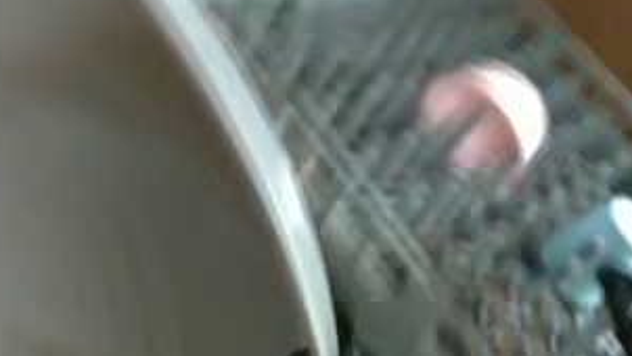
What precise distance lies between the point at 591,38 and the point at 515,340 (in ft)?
1.796

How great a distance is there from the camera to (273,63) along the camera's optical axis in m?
0.644

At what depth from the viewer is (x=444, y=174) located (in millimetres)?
652

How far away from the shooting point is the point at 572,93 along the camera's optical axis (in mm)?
798

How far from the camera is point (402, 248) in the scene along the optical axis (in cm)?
48.6

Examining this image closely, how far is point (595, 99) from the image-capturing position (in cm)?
79.1

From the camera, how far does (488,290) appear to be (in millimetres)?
590

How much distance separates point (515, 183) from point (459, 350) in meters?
0.281

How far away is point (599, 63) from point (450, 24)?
191mm

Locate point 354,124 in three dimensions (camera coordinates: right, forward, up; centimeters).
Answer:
(3.7, 63.8, 5.1)

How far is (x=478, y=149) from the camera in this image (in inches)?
25.45

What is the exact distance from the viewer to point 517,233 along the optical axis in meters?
0.648

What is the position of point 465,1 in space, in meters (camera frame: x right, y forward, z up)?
(0.189, 0.842, 0.223)

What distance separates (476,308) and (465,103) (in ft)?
0.627

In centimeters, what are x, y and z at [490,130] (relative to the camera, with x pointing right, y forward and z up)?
(16.2, 62.5, 4.4)

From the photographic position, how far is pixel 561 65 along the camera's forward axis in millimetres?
815

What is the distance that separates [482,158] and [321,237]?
0.709 feet
